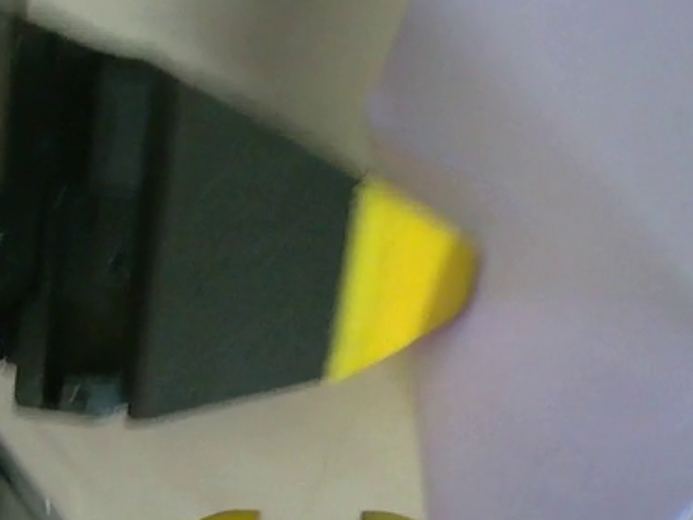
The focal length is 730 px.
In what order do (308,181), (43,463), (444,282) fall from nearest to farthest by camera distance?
1. (308,181)
2. (444,282)
3. (43,463)

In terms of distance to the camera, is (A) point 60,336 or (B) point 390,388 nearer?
(A) point 60,336

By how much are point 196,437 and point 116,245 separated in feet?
0.36

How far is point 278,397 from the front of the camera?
191 millimetres

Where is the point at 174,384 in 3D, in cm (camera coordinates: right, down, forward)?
(-2.9, 2.1, 12.1)

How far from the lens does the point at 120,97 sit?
0.12 m

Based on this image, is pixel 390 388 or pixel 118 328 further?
pixel 390 388

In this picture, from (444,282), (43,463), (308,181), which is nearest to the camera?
(308,181)

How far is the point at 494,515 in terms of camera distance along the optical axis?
0.15 metres

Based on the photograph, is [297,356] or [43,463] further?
[43,463]

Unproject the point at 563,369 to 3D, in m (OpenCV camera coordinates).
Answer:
(0.041, 0.021, 0.140)

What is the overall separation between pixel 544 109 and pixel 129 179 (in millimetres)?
78

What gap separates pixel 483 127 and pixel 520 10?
0.02m

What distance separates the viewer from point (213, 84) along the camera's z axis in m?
0.20

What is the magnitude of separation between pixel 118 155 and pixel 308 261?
35mm

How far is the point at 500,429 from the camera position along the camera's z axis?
0.490 feet

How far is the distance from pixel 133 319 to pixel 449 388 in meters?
0.07

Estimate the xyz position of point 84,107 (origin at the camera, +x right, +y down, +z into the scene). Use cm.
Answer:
(-4.2, -2.5, 11.7)

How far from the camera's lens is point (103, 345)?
125 millimetres

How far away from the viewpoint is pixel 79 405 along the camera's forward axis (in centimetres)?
12.5

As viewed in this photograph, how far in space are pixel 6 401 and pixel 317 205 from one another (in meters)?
0.24

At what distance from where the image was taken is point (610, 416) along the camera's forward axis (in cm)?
13.5

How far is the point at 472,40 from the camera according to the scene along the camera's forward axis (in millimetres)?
151
